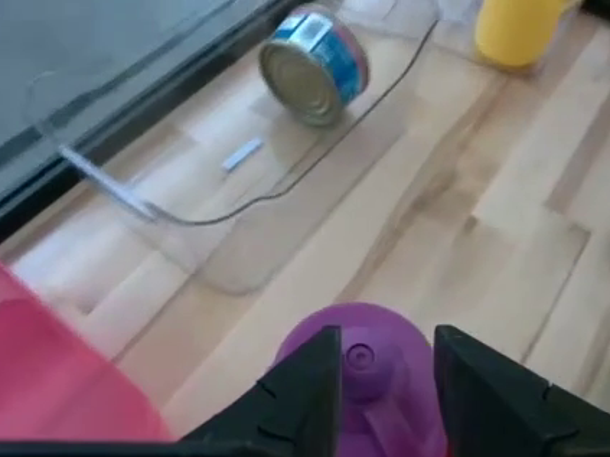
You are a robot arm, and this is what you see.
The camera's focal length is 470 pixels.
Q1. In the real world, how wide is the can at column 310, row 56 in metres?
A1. 0.076 m

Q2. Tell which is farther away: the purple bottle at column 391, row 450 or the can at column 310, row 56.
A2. the can

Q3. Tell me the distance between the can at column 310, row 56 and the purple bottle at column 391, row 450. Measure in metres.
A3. 0.303 m

